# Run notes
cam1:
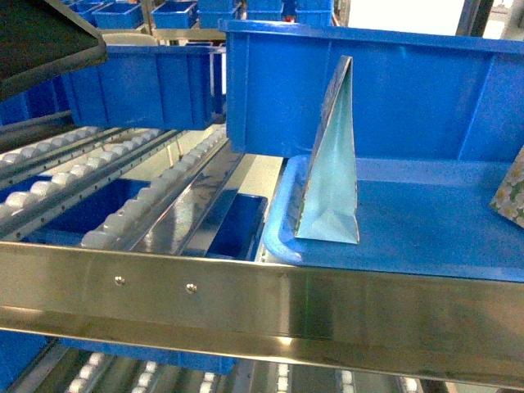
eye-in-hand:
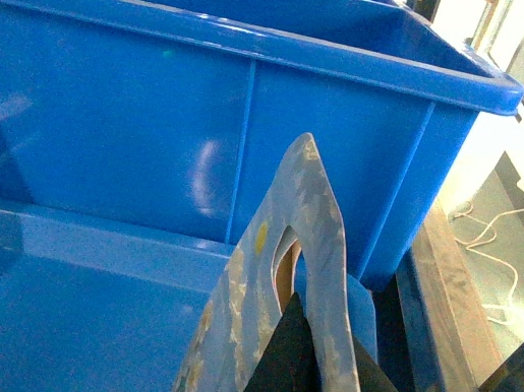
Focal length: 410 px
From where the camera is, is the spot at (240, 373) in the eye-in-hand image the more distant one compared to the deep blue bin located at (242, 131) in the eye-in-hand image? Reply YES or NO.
NO
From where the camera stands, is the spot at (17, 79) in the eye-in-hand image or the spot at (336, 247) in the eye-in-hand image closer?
the spot at (336, 247) in the eye-in-hand image
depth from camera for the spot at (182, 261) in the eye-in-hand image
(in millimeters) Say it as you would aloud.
two hundred eighty-seven millimetres
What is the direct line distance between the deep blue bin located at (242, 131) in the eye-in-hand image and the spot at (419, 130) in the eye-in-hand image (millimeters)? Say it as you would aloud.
one hundred three millimetres
